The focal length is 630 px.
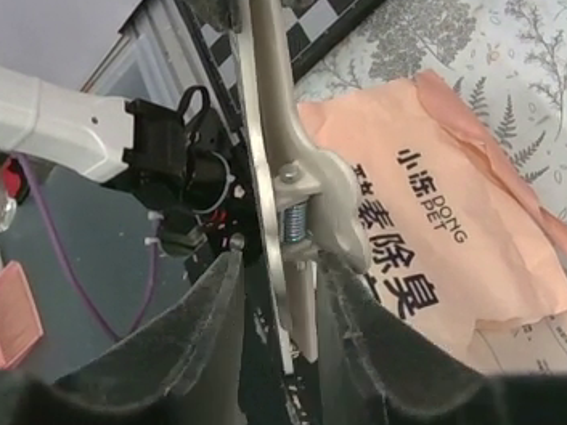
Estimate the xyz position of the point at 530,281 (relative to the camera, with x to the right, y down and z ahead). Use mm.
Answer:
(130, 36, 333)

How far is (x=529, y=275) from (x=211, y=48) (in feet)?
1.61

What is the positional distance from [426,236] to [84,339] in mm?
546

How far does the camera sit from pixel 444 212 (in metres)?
0.35

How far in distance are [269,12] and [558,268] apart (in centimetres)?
26.9

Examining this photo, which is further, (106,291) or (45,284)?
(45,284)

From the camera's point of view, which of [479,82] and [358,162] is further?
[479,82]

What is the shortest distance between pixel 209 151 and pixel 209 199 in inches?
2.01

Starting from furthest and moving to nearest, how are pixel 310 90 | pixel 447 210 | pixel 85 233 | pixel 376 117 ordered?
pixel 85 233 → pixel 310 90 → pixel 376 117 → pixel 447 210

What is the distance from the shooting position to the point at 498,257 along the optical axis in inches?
13.19

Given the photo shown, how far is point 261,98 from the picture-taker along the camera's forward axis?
0.437 feet

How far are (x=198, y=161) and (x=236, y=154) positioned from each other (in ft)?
0.19

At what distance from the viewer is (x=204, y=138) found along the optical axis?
697 millimetres

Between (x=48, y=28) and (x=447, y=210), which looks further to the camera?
(x=48, y=28)

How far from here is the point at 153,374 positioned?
0.08 m

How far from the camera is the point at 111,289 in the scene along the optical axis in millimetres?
757

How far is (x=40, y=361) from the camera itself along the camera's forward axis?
0.81 m

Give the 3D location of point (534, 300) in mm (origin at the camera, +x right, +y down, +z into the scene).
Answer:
(130, 46, 328)

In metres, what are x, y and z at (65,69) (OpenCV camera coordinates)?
(-0.307, -0.201, 0.878)

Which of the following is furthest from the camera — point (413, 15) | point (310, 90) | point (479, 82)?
point (310, 90)

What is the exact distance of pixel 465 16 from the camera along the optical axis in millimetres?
532

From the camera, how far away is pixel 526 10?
498 millimetres

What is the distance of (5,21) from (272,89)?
0.78 meters
